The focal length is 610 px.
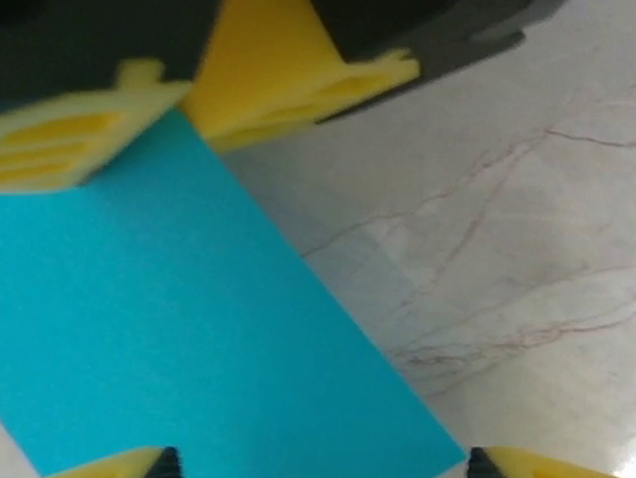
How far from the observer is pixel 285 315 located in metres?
0.115

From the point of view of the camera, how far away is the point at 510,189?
117mm

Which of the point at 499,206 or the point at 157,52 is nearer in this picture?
the point at 157,52

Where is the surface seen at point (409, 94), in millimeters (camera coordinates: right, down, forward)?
(18, -29, 121)

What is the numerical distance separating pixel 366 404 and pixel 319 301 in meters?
0.022

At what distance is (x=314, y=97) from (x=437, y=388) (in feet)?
0.217

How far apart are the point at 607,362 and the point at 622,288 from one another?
1.4 centimetres

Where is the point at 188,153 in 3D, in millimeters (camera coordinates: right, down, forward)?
(-21, -14, 100)

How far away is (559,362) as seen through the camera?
0.375 feet

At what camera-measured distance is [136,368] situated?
12.1cm

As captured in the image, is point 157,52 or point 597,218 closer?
point 157,52

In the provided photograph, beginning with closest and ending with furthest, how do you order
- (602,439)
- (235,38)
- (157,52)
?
(157,52)
(235,38)
(602,439)

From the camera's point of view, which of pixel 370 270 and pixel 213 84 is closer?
pixel 213 84

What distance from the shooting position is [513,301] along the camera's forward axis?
116 mm

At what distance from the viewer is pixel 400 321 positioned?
0.398 feet

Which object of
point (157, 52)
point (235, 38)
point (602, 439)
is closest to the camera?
point (157, 52)

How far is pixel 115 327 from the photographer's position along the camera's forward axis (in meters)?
0.120

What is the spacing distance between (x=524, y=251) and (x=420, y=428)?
0.039 metres

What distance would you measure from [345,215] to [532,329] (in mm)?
42

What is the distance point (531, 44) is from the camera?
4.57 inches

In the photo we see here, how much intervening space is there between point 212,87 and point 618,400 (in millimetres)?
91

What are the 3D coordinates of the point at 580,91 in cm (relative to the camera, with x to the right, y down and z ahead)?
(4.9, -2.8, 11.4)

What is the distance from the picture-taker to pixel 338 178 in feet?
0.409
